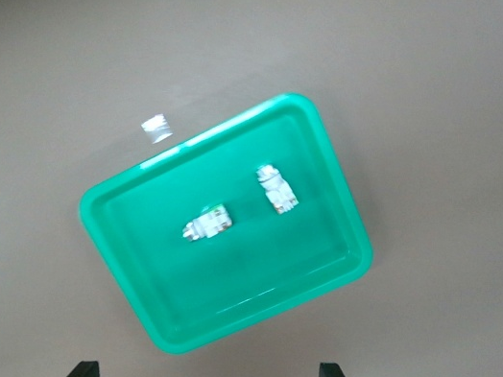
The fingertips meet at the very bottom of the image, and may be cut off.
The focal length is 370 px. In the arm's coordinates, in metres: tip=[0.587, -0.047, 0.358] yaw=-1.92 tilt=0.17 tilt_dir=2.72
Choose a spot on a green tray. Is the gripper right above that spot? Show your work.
Green tray: pixel (200, 291)
Where the gripper would land: (229, 207)
Error right in the image ~ -0.048 m
Error up in the image ~ -0.128 m
Image right, in the arm's axes = (cos(yaw), sin(yaw)) = (cos(-1.92), sin(-1.92)) = (-0.342, -0.940)
Image up, in the arm's axes = (-sin(yaw), cos(yaw)) = (0.940, -0.342)
Move = error right * image right + error up * image up = -0.048 * (-0.342, -0.940) + (-0.128) * (0.940, -0.342) = (-0.104, 0.089) m
Target = tip + move = (0.587, -0.047) + (-0.104, 0.089) = (0.483, 0.042) m
Length of the move = sqrt((-0.104)**2 + 0.089**2) = 0.137 m
Lined up (within 0.02 m)? 0.137 >= 0.02, so no
